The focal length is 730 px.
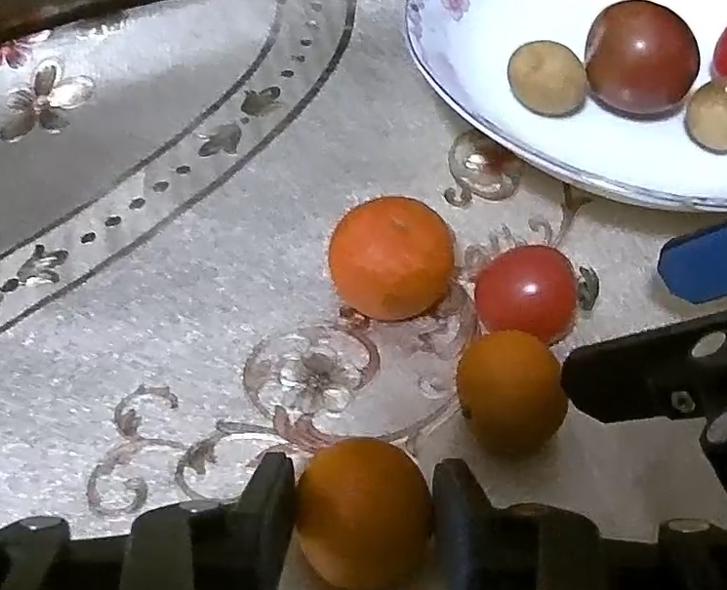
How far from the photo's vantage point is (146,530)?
94 millimetres

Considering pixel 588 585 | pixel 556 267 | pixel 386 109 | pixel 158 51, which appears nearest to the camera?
pixel 588 585

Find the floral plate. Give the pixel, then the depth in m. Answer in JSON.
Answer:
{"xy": [455, 38], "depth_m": 0.264}

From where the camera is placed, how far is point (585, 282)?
0.709 feet

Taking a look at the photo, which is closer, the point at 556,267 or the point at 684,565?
the point at 684,565

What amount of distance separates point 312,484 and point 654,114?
0.19 m

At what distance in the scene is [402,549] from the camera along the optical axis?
0.14 m

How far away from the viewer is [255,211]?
239 millimetres

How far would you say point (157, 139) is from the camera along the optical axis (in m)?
0.26

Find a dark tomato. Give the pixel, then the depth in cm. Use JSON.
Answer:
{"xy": [639, 57], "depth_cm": 22.5}

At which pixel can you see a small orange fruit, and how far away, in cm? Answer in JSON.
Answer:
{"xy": [362, 524], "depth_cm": 13.9}

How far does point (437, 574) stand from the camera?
0.17 m

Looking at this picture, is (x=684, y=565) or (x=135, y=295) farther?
(x=135, y=295)

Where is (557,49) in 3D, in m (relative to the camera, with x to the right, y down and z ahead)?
(0.068, -0.086, 0.237)

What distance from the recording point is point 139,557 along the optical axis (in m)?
0.09

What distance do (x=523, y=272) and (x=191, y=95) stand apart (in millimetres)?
157

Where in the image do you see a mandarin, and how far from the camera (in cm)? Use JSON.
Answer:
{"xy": [391, 256], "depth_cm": 19.5}

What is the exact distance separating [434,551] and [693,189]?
14.8cm

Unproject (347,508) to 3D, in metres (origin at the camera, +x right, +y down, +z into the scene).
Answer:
(-0.003, 0.042, 0.140)

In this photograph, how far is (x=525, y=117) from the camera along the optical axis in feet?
0.81

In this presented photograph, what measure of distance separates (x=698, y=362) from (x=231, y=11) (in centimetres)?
25.8
